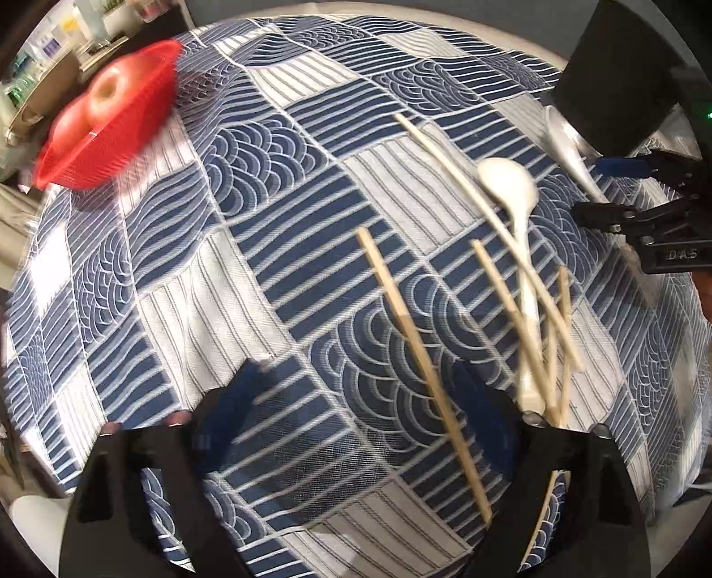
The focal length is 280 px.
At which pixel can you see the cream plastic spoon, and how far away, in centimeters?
(512, 195), 13.2 centimeters

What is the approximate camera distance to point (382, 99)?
16.6 cm

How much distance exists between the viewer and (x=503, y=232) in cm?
13.0

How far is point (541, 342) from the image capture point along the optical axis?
0.392 ft

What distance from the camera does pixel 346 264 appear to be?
132mm

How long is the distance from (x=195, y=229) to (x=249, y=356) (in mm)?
81

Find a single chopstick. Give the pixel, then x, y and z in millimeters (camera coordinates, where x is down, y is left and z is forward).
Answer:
(418, 352), at (28, -28, 120)

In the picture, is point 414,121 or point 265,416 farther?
point 414,121

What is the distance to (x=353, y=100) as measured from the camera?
0.166 metres

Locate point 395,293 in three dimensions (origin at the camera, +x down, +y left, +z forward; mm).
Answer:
(2, -18, 127)

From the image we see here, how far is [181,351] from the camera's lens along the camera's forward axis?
120mm

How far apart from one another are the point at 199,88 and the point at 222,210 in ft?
0.549

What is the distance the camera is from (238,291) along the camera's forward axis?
12.8 centimetres

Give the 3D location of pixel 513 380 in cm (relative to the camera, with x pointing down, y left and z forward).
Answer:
(4.6, -7.9, 11.7)

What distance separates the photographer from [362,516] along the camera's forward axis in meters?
0.099

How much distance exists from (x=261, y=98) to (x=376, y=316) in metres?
0.186

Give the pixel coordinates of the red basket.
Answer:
(109, 150)

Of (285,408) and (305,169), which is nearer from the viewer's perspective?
(285,408)

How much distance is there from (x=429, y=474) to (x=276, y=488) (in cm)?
7.4
